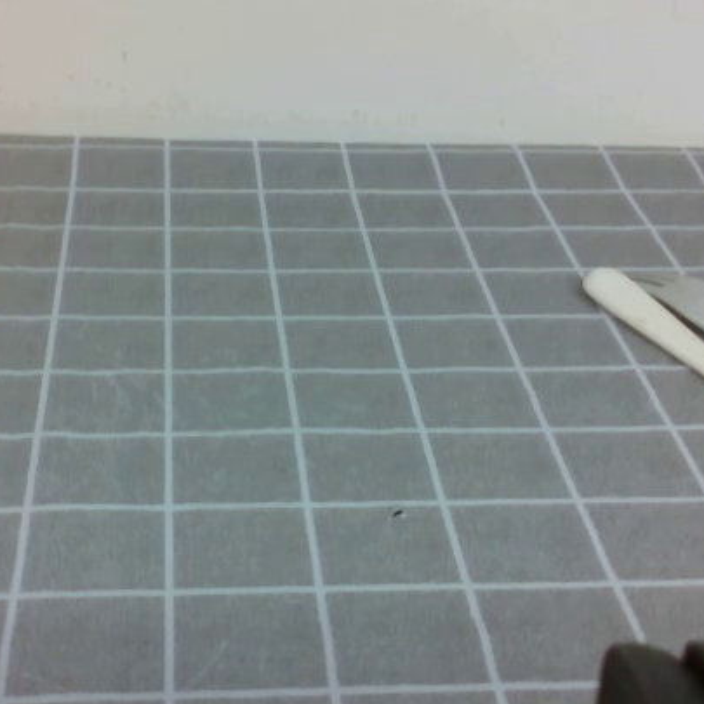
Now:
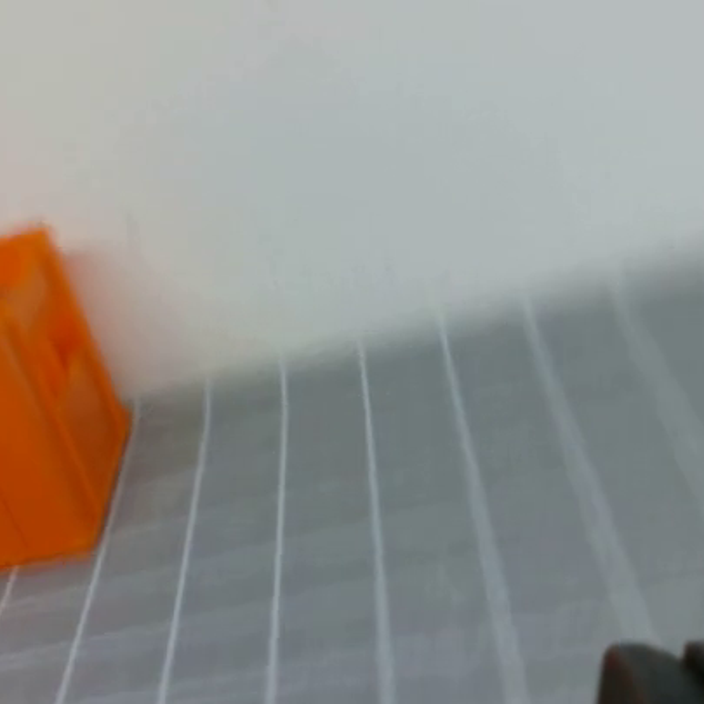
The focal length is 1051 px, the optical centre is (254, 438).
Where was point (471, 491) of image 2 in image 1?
[160, 300]
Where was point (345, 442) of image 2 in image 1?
[37, 225]
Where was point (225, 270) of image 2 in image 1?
out of view
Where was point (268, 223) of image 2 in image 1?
out of view
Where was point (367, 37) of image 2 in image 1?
out of view
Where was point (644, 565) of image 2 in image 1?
[310, 400]
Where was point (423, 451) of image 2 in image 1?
[119, 251]
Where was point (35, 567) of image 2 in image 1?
out of view
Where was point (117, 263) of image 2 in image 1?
out of view
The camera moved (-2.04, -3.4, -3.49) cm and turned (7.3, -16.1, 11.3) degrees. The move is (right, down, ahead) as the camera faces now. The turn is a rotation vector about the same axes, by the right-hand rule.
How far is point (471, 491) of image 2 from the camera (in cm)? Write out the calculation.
Same point in image 1: (160, 300)
Lens distortion: small
Corrected for the turn = (160, 300) rotated by (-7.3, 16.1, -11.3) degrees = (444, 426)
Shift in y = 426 - 491 = -65 px
Pixels from centre = 426 - 438 = -12 px
Depth = (focal length * move down - pixels from centre * move ahead) / shift = (1051 * (-3.4) - (-12) * (-3.49)) / (-65) = (-3573.4 - 41.88) / (-65) = -3615.28 / (-65) = 55.6 cm
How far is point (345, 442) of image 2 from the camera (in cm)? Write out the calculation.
Same point in image 1: (37, 225)
Lens distortion: small
Corrected for the turn = (37, 225) rotated by (-7.3, 16.1, -11.3) degrees = (312, 381)
Shift in y = 381 - 442 = -61 px
Pixels from centre = 381 - 438 = -57 px
Depth = (focal length * move down - pixels from centre * move ahead) / shift = (1051 * (-3.4) - (-57) * (-3.49)) / (-61) = (-3573.4 - 198.93) / (-61) = -3772.33 / (-61) = 61.8 cm
